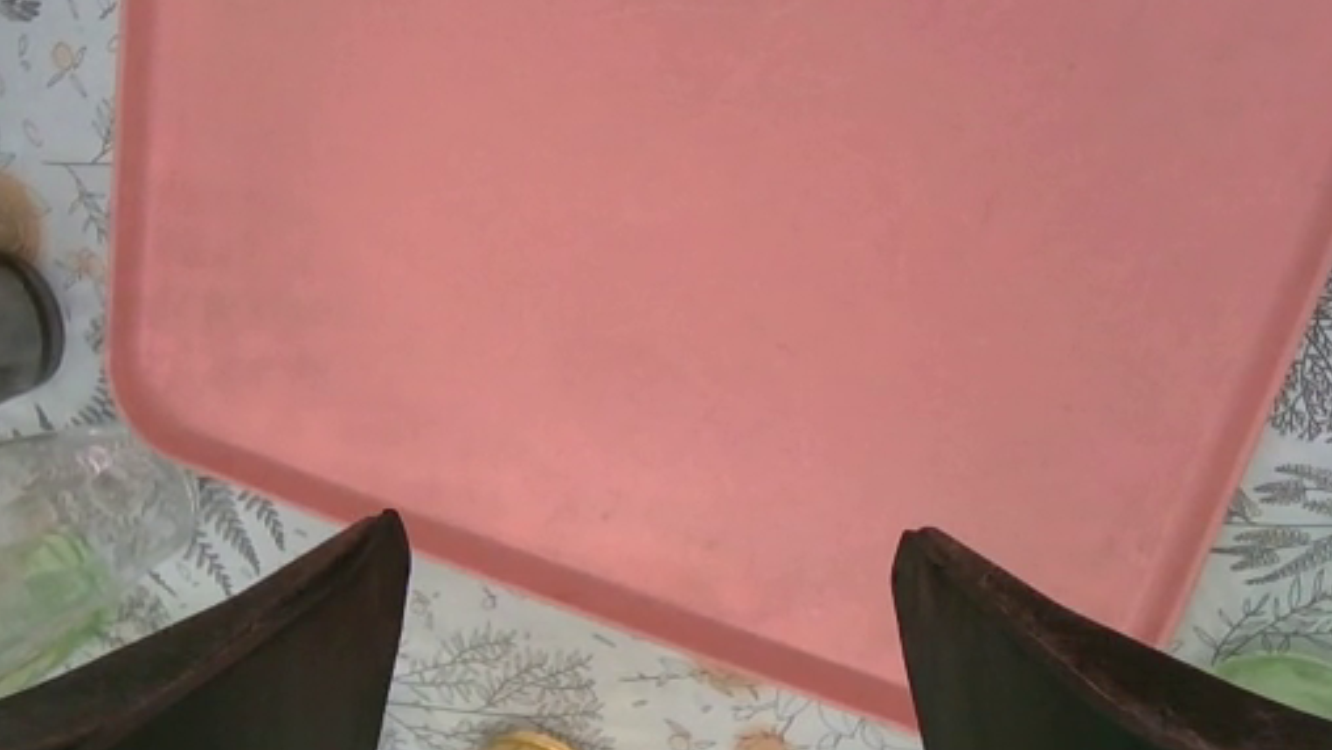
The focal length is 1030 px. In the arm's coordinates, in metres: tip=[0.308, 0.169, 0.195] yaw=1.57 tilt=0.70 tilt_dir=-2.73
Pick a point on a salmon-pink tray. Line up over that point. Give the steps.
Salmon-pink tray: at (693, 192)
Spot straight below the gripper: (847, 345)
Error right in the picture ≈ -0.049 m
Error up in the picture ≈ 0.045 m
Picture right, in the arm's axes = (cos(yaw), sin(yaw)) = (cos(1.57), sin(1.57)) = (0.001, 1.000)
Picture up, in the arm's axes = (-sin(yaw), cos(yaw)) = (-1.000, 0.001)
Move = error right · picture right + error up · picture up = -0.049 · (0.001, 1.000) + 0.045 · (-1.000, 0.001) = (-0.045, -0.049) m
New position = tip + move = (0.308, 0.169) + (-0.045, -0.049) = (0.263, 0.120) m
Length of the move = √((-0.045)² + (-0.049)²) = 0.067 m
Lined up to begin with (within 0.02 m)? 0.067 ≥ 0.02, so no
